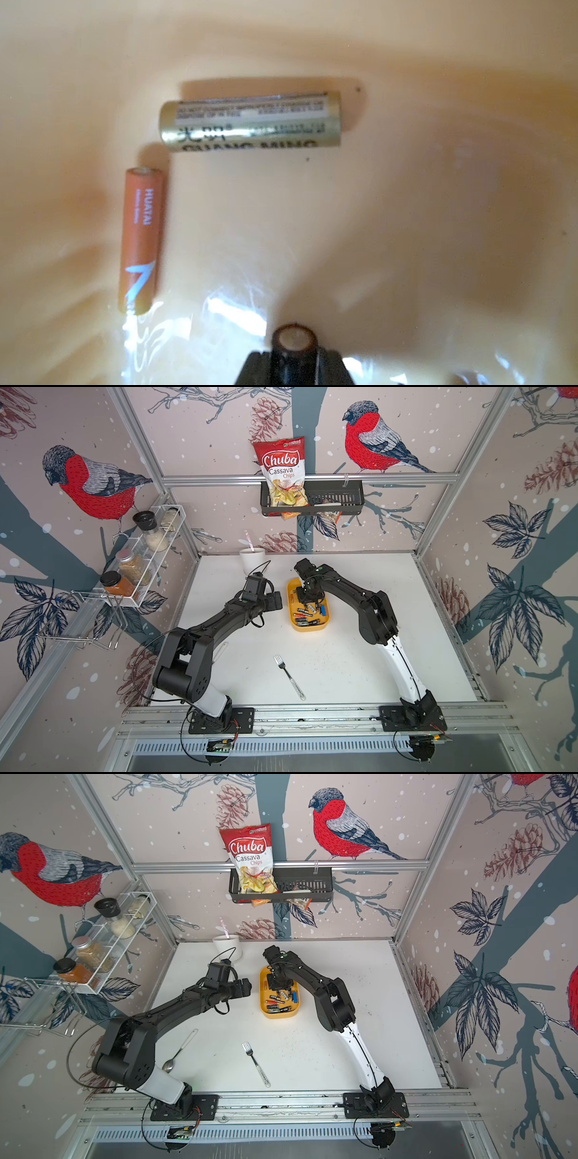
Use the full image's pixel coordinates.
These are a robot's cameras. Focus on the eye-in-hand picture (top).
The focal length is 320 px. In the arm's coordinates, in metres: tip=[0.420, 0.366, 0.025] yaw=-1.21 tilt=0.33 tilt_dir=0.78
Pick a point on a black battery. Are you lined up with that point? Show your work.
Black battery: at (292, 376)
Spot straight below the gripper: (289, 368)
Error right in the image ~ 0.002 m
Error up in the image ~ 0.007 m (measured parallel to the ground, though from here the point appears below the landing spot)
Image right, in the arm's axes = (cos(yaw), sin(yaw)) = (cos(-1.21), sin(-1.21)) = (0.353, -0.936)
Image up, in the arm's axes = (-sin(yaw), cos(yaw)) = (0.936, 0.353)
Move = error right * image right + error up * image up = 0.002 * (0.353, -0.936) + 0.007 * (0.936, 0.353) = (0.007, 0.001) m
Target = tip + move = (0.420, 0.366) + (0.007, 0.001) = (0.427, 0.367) m
Distance to move = sqrt(0.007**2 + 0.001**2) = 0.007 m
Lined up (within 0.02 m)? 0.007 < 0.02, so yes
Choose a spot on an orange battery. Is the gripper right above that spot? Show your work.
Orange battery: at (141, 239)
Spot straight below the gripper: (289, 368)
Error right in the image ~ -0.045 m
Error up in the image ~ 0.036 m
Image right, in the arm's axes = (cos(yaw), sin(yaw)) = (cos(-1.21), sin(-1.21)) = (0.353, -0.936)
Image up, in the arm's axes = (-sin(yaw), cos(yaw)) = (0.936, 0.353)
Move = error right * image right + error up * image up = -0.045 * (0.353, -0.936) + 0.036 * (0.936, 0.353) = (0.018, 0.055) m
Target = tip + move = (0.420, 0.366) + (0.018, 0.055) = (0.438, 0.421) m
Distance to move = sqrt(0.018**2 + 0.055**2) = 0.058 m
Lined up (within 0.02 m)? 0.058 >= 0.02, so no
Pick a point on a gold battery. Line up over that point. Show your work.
Gold battery: at (250, 125)
Spot straight below the gripper: (289, 368)
Error right in the image ~ -0.009 m
Error up in the image ~ 0.066 m
Image right, in the arm's axes = (cos(yaw), sin(yaw)) = (cos(-1.21), sin(-1.21)) = (0.353, -0.936)
Image up, in the arm's axes = (-sin(yaw), cos(yaw)) = (0.936, 0.353)
Move = error right * image right + error up * image up = -0.009 * (0.353, -0.936) + 0.066 * (0.936, 0.353) = (0.059, 0.032) m
Target = tip + move = (0.420, 0.366) + (0.059, 0.032) = (0.479, 0.398) m
Distance to move = sqrt(0.059**2 + 0.032**2) = 0.067 m
Lined up before the move (within 0.02 m)? 0.067 >= 0.02, so no
